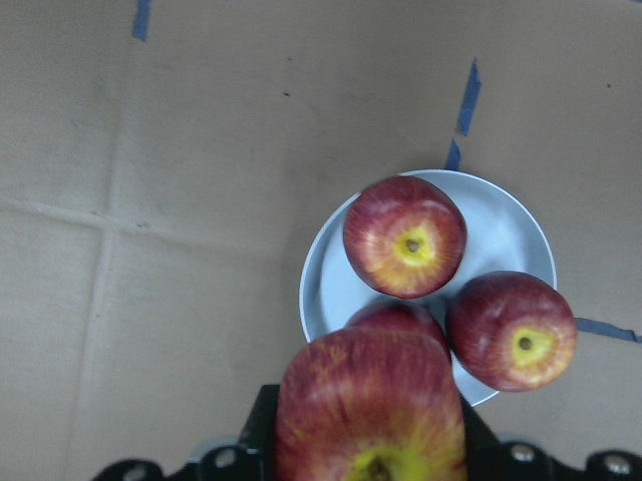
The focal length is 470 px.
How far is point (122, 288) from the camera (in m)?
0.35
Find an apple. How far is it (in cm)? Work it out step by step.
Position in the image: (512, 328)
Edges: (471, 374), (552, 286)
Size in pixels = sqrt((552 - 471)**2 + (374 - 286)**2) = 120 px
Physical size ~ 7.5 cm
Distance from the camera = focal length * physical size / size in pixels = 470 * 7.5 / 120 = 29.4 cm
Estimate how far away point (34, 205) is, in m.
0.34
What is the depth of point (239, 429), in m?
0.37
